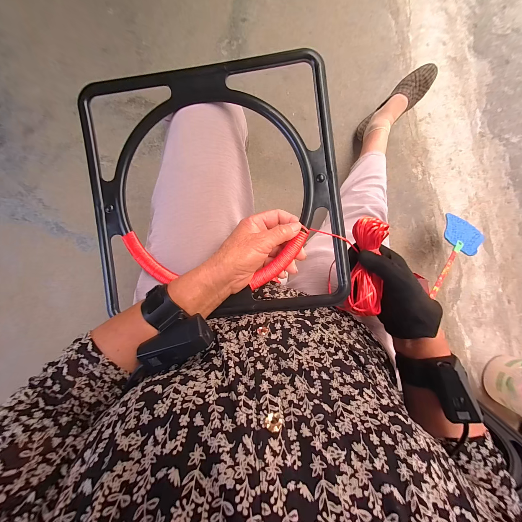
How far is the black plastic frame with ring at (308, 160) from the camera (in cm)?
29.8
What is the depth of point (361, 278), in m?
0.27
